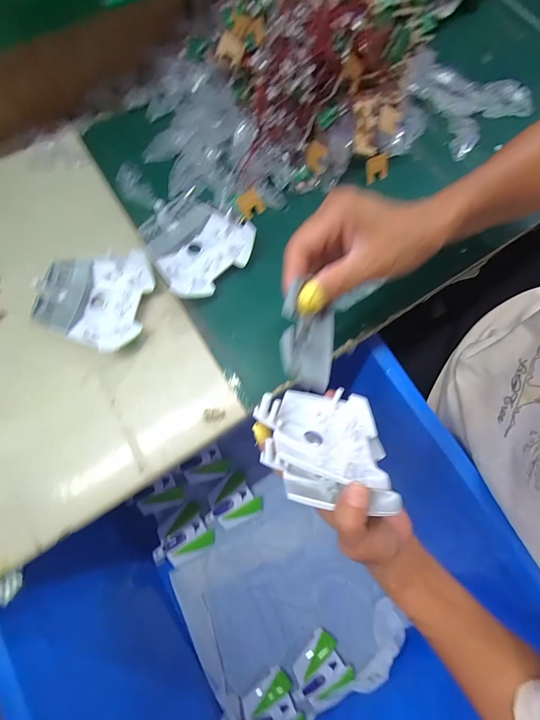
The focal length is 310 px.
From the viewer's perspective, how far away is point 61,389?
311 mm

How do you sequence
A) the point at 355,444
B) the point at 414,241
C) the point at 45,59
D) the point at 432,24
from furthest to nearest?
the point at 432,24
the point at 45,59
the point at 355,444
the point at 414,241

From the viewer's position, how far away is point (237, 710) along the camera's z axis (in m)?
0.532

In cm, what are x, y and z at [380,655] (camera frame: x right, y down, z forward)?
(19.6, 52.1, 55.5)

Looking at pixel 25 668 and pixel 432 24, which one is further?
pixel 432 24

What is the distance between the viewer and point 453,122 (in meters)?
0.396

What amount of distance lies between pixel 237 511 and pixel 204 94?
2.144 ft

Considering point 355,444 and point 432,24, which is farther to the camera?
point 432,24

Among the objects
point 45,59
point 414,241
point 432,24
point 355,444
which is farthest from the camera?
point 432,24

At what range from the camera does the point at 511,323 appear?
16.30 inches

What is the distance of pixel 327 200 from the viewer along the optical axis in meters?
0.215

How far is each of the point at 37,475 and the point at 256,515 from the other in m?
0.430

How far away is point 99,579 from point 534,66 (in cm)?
95.7

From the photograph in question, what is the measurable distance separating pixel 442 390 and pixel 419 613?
26.2cm

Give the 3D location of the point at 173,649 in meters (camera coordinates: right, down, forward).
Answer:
(-0.165, 0.495, 0.537)

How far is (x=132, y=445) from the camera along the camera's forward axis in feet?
0.970

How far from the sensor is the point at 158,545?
0.583 m

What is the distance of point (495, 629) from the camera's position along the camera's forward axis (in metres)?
0.261

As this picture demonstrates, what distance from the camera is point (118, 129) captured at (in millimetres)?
385

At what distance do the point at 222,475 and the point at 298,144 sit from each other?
568mm

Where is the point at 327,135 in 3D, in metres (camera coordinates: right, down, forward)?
(0.063, -0.245, 0.344)

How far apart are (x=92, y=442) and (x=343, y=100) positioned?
1.411ft

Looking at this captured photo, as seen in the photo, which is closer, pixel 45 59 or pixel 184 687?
pixel 45 59
